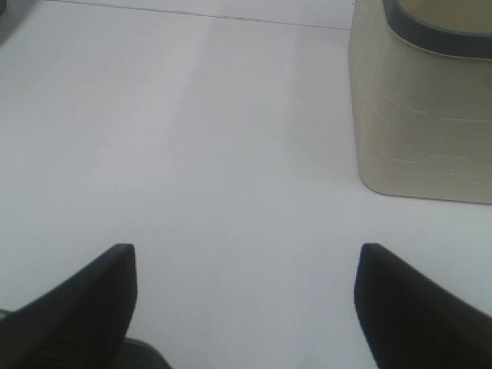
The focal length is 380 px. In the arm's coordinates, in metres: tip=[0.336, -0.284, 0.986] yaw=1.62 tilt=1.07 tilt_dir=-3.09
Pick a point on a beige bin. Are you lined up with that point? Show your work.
Beige bin: pixel (415, 116)
Where the gripper would land, going straight down: below the image
Gap right in the image ≈ 0.153 m
Gap up in the image ≈ 0.201 m
Image right, in the arm's axes = (cos(yaw), sin(yaw)) = (cos(1.62), sin(1.62)) = (-0.049, 0.999)
Image up, in the arm's axes = (-sin(yaw), cos(yaw)) = (-0.999, -0.049)
Move = gap right * image right + gap up * image up = 0.153 * (-0.049, 0.999) + 0.201 * (-0.999, -0.049) = (-0.208, 0.143) m
Target = tip + move = (0.336, -0.284) + (-0.208, 0.143) = (0.128, -0.141) m
Length of the move = sqrt((-0.208)^2 + 0.143^2) = 0.252 m
Lined up (within 0.02 m)? 0.252 >= 0.02, so no
